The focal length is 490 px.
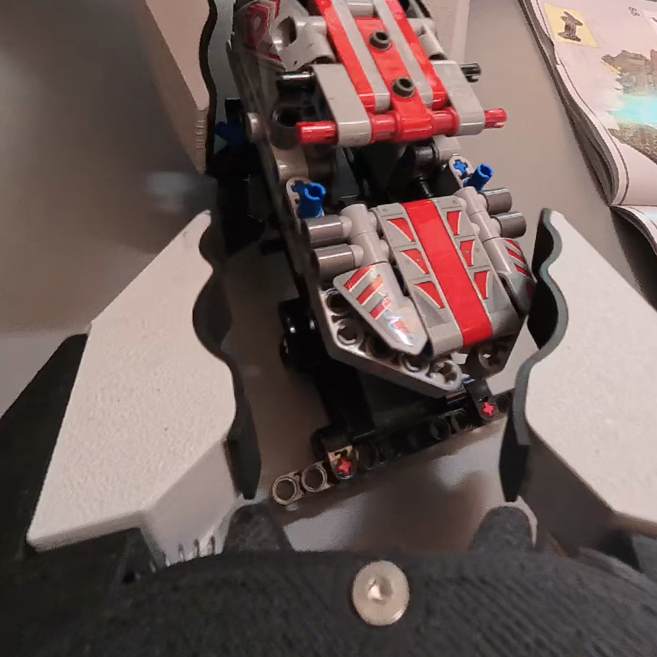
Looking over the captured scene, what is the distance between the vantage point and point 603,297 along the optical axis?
0.298 feet

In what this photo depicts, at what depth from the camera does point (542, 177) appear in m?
0.226

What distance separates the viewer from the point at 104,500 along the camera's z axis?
0.226 ft

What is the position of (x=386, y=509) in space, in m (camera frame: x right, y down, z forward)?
(0.019, 0.054, 0.161)

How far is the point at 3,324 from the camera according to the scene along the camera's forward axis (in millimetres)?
170

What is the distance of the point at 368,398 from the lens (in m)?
0.140

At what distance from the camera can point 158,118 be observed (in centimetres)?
21.1

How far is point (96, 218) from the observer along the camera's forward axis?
18.9 centimetres

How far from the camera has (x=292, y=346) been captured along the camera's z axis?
0.152m

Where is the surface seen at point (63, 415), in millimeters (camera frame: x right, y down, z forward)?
(-38, 12, 79)

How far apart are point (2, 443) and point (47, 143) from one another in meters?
0.167

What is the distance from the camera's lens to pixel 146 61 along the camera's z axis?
223 millimetres

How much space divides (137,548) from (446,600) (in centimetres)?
3.7

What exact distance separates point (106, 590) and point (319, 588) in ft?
0.078

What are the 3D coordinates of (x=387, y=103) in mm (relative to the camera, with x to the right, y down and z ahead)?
(14, -55, 111)
